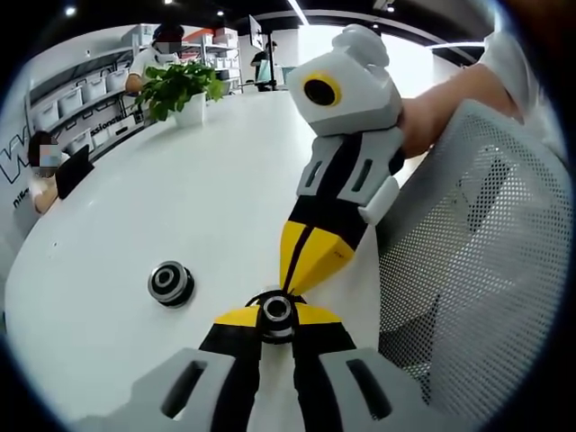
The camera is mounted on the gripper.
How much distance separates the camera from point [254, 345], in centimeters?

6.8 centimeters

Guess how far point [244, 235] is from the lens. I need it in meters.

0.201 meters

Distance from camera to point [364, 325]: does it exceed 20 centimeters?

No

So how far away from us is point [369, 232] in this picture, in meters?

0.198 meters

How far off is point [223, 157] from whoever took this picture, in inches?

14.1 inches

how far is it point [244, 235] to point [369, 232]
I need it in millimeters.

138 millimeters

